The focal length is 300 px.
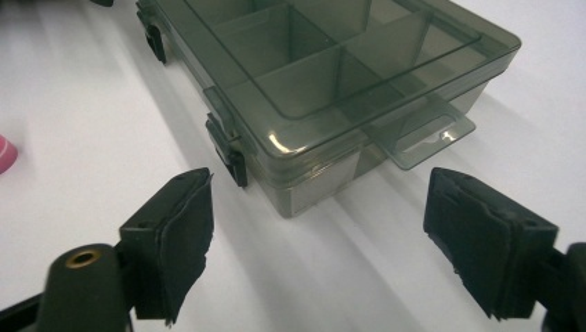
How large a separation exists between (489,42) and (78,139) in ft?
0.720

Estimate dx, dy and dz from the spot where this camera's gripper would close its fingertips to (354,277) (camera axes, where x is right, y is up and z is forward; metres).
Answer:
(0.017, -0.039, 0.011)

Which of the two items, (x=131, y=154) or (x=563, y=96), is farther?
(x=563, y=96)

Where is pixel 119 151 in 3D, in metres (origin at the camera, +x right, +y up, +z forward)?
(-0.094, 0.008, 0.163)

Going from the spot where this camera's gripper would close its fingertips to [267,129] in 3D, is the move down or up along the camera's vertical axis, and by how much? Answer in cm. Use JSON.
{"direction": "up", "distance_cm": 1.9}

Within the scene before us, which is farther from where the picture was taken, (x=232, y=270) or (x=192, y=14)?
(x=192, y=14)

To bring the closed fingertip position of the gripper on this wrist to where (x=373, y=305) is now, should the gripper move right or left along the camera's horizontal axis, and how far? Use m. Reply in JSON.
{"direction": "right", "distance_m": 0.023}

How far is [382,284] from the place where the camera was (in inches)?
4.78

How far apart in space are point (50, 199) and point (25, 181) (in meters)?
0.020

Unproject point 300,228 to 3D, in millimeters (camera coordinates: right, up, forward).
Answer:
(4, -28, 136)

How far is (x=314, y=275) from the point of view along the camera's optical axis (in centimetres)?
12.4

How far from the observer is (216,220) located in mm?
138

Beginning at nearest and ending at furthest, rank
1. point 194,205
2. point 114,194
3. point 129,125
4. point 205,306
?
point 194,205 → point 205,306 → point 114,194 → point 129,125

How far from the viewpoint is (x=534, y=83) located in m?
0.190

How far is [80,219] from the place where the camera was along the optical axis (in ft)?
0.458

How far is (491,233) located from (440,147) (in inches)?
2.23

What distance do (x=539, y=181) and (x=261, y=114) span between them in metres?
0.143

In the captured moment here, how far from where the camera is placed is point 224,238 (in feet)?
0.437

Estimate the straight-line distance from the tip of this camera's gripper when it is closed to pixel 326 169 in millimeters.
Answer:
7

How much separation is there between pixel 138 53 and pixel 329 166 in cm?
18.0

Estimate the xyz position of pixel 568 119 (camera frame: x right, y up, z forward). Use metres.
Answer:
(0.159, 0.027, 0.172)

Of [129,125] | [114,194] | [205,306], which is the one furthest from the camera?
[129,125]

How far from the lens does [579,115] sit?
0.571 feet

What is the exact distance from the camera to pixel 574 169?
152 mm

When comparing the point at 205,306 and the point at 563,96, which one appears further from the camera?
the point at 563,96

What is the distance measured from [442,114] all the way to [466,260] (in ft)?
0.231

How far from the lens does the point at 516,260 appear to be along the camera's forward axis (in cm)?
6.3
